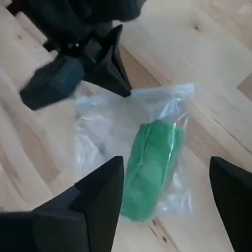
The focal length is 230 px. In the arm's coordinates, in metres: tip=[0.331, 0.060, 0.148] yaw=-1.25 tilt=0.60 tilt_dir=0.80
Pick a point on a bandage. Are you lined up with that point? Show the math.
Bandage: pixel (151, 168)
Spot straight below the gripper: (197, 165)
Error right in the picture ~ -0.042 m
Error up in the picture ~ -0.003 m
Picture right, in the arm's axes = (cos(yaw), sin(yaw)) = (cos(-1.25), sin(-1.25)) = (0.315, -0.949)
Picture up, in the arm's axes = (-sin(yaw), cos(yaw)) = (0.949, 0.315)
Move = error right * picture right + error up * picture up = -0.042 * (0.315, -0.949) + (-0.003) * (0.949, 0.315) = (-0.016, 0.039) m
New position = tip + move = (0.331, 0.060) + (-0.016, 0.039) = (0.315, 0.099) m
Distance to move = sqrt((-0.016)**2 + 0.039**2) = 0.042 m
Lined up (within 0.02 m)? 0.042 >= 0.02, so no
